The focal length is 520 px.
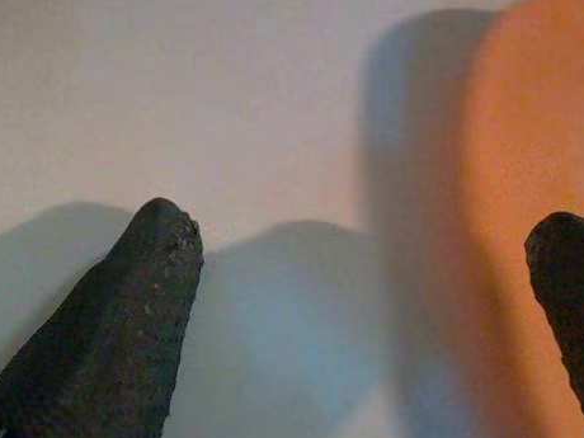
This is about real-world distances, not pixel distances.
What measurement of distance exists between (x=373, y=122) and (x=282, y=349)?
0.071 meters

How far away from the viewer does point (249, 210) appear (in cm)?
12.4

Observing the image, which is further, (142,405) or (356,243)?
(356,243)

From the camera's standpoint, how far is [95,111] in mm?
129

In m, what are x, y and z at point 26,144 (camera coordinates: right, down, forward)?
(-0.061, -0.017, 0.121)

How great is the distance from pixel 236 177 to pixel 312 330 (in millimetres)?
42

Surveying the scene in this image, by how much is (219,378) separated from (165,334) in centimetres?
2.7

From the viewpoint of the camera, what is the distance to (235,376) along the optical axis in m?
0.105

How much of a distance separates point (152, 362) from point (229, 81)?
0.089 meters

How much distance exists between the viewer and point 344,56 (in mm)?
158

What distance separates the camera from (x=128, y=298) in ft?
0.230

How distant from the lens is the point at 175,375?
0.087 metres

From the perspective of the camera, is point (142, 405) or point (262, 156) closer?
point (142, 405)

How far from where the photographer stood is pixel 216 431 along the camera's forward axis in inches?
3.89

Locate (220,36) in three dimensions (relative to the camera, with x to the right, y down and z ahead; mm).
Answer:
(-21, -53, 151)

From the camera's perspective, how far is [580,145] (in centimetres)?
15.4

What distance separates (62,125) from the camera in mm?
125

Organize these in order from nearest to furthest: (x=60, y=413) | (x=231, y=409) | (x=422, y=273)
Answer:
(x=60, y=413), (x=231, y=409), (x=422, y=273)

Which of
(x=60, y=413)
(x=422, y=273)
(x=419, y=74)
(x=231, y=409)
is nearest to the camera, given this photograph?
(x=60, y=413)

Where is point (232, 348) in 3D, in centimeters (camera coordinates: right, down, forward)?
(-1.2, 2.7, 10.7)

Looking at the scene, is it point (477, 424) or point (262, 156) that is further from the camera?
point (262, 156)

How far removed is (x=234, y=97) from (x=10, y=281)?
0.070 metres

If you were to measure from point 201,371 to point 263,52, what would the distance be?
93 mm
